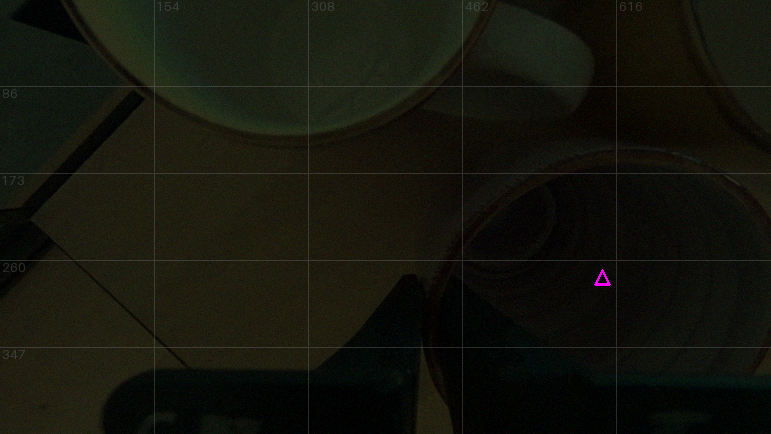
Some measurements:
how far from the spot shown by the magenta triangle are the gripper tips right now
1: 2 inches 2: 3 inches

2

